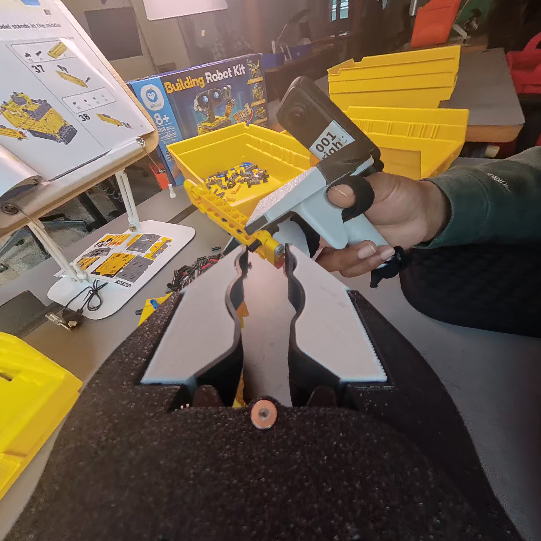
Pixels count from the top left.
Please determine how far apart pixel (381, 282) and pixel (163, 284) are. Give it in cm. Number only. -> 32.2
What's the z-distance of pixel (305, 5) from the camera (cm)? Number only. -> 308.1
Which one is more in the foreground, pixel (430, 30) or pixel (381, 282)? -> pixel (381, 282)
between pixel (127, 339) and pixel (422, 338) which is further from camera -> pixel (422, 338)
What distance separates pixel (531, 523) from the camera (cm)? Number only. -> 14.8
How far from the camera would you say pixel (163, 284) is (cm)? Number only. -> 35.8
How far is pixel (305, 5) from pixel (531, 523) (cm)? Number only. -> 477.8
